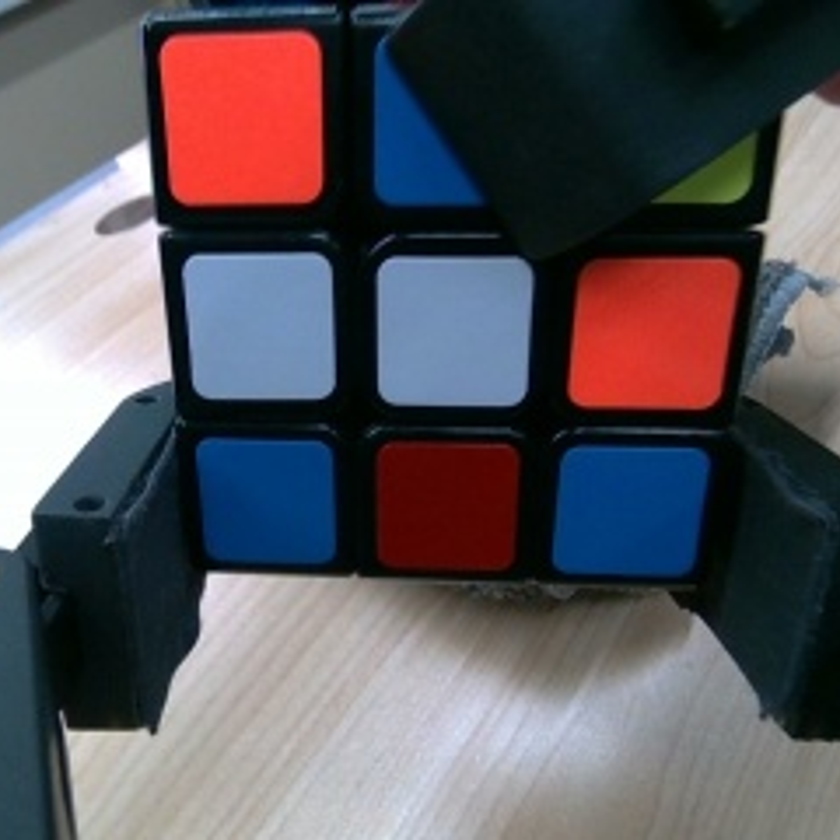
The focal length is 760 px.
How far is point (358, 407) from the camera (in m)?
0.083
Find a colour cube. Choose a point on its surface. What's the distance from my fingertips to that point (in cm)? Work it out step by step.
Where the fingertips would meet: at (425, 463), depth ≈ 11.2 cm
Colour cube: at (456, 400), depth ≈ 8.0 cm
Ahead = object depth - fingertip depth = 8.0 - 11.2 = -3.2 cm
Right of the fingertips ≈ 0.0 cm
Down from the fingertips ≈ -0.8 cm
Total distance = √(ahead² + right² + down²) = √((-3.2)² + 0.0² + (-0.8)²) = 3.3 cm
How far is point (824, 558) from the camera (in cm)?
6.9
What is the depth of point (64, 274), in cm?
42.9
